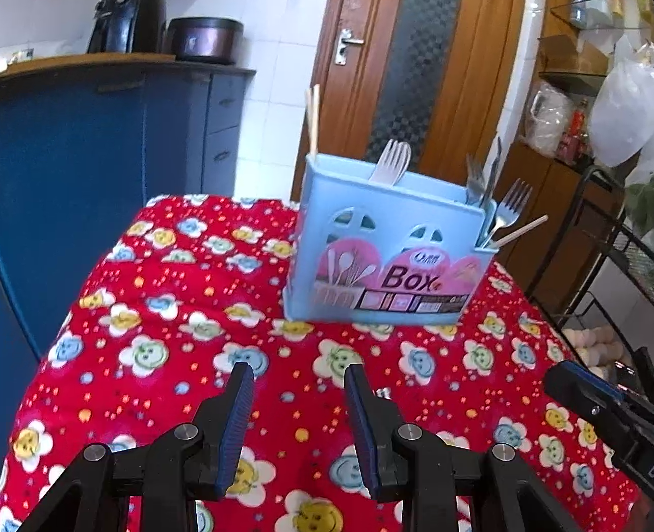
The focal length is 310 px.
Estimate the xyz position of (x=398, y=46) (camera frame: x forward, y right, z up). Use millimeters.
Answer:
(1113, 329, 962)

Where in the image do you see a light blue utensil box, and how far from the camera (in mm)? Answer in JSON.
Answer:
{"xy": [383, 252], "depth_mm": 245}

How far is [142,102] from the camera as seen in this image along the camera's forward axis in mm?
582

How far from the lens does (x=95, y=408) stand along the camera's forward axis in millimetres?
151

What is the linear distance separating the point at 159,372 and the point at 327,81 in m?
1.37

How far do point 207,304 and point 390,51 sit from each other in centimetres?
135.5

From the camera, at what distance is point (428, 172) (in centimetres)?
140.1

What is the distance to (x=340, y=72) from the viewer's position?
3.921 ft

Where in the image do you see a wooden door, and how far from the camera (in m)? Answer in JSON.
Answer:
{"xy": [415, 54], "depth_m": 1.123}

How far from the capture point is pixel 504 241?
0.27 m

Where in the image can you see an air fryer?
[126, 17]

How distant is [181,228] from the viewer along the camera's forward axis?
0.37 m

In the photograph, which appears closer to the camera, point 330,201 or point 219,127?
point 330,201

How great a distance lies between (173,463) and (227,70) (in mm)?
1206

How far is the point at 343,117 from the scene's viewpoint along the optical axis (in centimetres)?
130.6

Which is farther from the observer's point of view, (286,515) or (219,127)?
(219,127)

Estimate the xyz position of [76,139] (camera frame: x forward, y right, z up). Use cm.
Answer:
(41.0, -45.3, 24.8)

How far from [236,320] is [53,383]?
16.6 centimetres

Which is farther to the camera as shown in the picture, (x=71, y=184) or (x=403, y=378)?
(x=71, y=184)

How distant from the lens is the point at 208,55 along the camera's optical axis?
0.92 m

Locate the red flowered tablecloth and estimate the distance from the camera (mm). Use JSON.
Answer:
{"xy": [145, 348], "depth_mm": 204}
